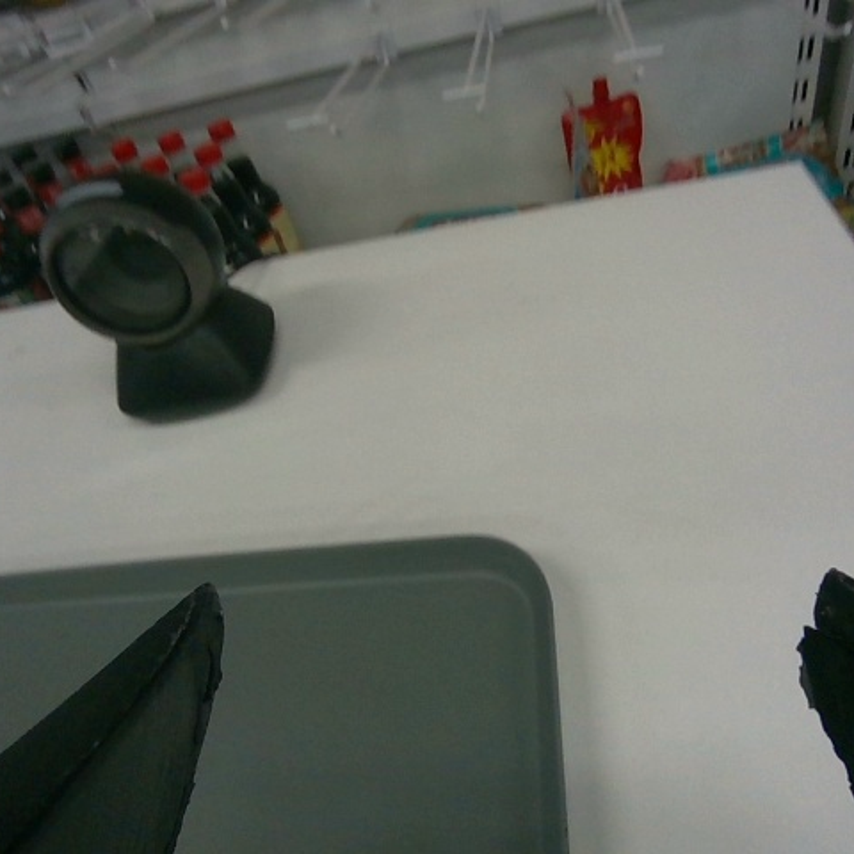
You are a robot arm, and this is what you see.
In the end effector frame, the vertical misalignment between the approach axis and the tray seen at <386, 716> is 16.0 centimetres down.
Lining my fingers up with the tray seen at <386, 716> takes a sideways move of 3.3 centimetres left.
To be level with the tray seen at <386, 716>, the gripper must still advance 10.8 centimetres.
